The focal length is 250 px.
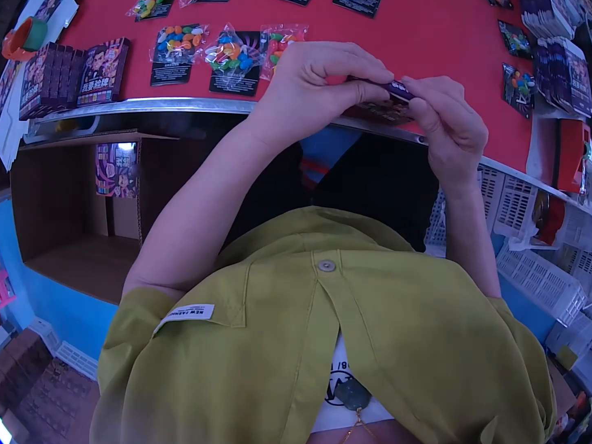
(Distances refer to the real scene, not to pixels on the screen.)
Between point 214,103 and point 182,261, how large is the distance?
0.596 ft

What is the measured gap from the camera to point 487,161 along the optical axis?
0.28m

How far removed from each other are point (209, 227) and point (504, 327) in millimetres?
275

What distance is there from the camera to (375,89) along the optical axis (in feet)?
0.56

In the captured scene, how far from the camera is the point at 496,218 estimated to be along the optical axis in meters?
0.79

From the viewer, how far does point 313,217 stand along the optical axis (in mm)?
297

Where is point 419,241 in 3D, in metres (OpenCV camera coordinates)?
(0.234, 0.037, 0.435)

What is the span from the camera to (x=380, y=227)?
0.32 m

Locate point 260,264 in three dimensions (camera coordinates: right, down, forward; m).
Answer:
(-0.028, 0.032, 0.191)

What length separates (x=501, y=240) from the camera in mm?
1015

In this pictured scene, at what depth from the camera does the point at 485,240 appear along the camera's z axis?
0.770 feet

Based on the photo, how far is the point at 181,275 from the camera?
215mm

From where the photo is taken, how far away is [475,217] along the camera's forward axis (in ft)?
0.73

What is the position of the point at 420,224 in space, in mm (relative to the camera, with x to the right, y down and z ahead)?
(251, 6, 461)
